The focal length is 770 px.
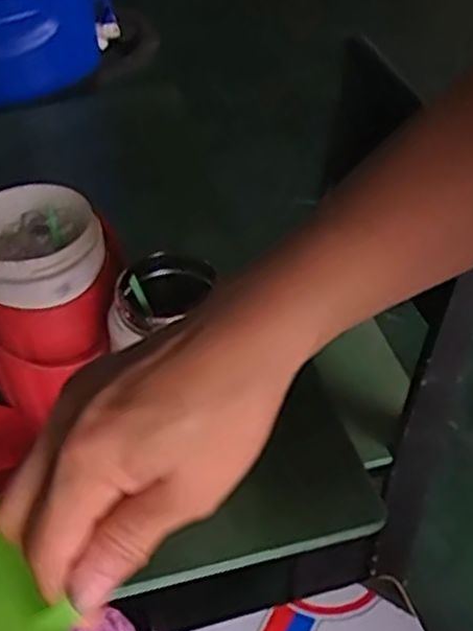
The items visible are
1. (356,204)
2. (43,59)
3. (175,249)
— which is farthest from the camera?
(175,249)

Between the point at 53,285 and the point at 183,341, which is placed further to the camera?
the point at 53,285

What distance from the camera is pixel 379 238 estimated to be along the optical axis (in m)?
0.308

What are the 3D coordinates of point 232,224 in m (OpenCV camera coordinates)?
(-0.012, -0.234, 1.997)

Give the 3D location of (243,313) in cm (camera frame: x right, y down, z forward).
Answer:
(0.2, 0.0, 27.2)

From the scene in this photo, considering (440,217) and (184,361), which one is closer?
(184,361)

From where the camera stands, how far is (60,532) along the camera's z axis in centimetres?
25.6

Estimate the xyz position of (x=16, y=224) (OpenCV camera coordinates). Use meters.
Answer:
(-0.188, -0.078, 0.656)

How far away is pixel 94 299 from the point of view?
0.612 m

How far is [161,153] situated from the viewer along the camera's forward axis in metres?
1.781

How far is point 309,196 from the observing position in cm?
216.4

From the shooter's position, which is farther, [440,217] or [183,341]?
[440,217]

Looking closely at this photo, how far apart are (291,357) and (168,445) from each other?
2.18 inches

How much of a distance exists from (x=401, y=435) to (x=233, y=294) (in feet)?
2.223

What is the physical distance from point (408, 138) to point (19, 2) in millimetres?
909

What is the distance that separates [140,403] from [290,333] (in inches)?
2.32

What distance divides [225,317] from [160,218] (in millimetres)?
1604

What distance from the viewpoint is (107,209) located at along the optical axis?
5.581 ft

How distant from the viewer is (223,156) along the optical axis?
1951 millimetres

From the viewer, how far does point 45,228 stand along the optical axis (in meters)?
0.637

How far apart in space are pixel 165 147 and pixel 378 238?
5.051 feet

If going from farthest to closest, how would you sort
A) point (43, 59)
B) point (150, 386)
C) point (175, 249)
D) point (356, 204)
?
point (175, 249) > point (43, 59) > point (356, 204) > point (150, 386)

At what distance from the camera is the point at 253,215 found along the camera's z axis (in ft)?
6.719
